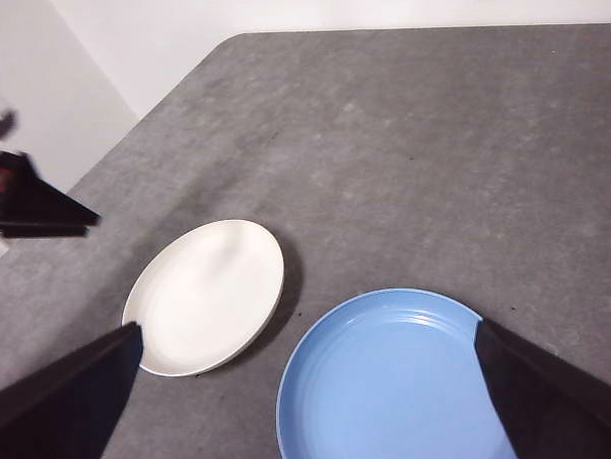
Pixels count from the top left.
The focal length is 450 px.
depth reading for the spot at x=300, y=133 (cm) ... 67.7
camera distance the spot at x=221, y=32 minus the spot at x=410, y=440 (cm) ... 65.6
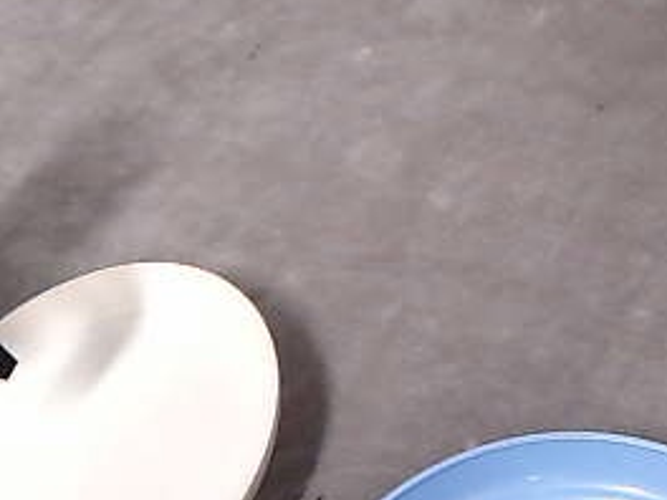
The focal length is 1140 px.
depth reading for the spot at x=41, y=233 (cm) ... 65.5
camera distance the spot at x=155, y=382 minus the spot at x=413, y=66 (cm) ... -9.8
